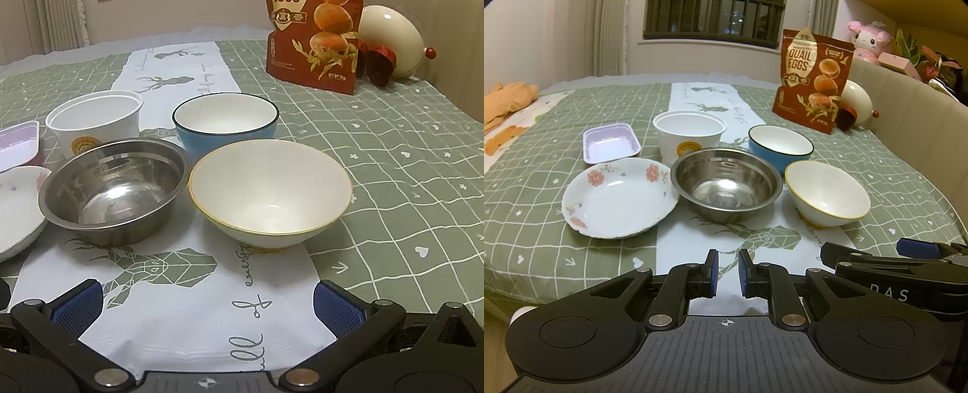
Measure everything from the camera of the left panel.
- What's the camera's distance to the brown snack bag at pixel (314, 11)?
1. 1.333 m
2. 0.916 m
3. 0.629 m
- 3
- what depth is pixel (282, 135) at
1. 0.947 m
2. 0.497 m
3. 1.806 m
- 2
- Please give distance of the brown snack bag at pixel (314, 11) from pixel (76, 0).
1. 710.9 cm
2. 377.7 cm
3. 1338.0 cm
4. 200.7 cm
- 4
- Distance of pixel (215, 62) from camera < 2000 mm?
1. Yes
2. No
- 1
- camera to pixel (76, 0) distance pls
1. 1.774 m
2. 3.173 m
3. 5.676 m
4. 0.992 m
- 1
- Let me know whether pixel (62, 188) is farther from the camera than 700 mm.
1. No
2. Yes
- 1
